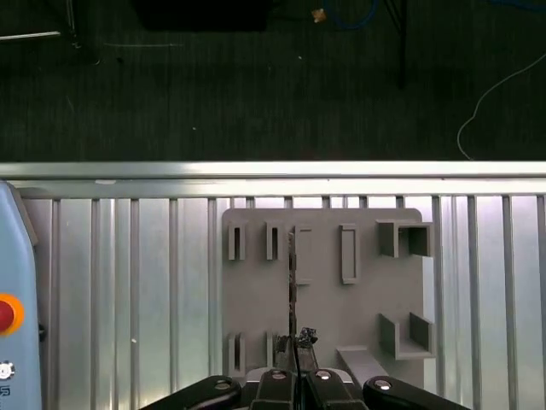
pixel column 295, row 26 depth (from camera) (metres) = 1.21
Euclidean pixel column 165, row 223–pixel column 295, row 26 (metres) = 1.11
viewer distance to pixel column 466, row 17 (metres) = 1.26
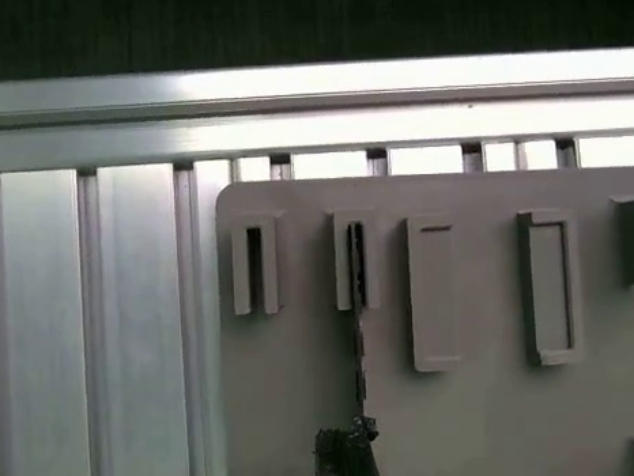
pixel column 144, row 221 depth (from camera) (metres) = 0.22
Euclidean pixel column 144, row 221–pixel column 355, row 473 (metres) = 0.13
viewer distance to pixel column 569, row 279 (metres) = 0.20
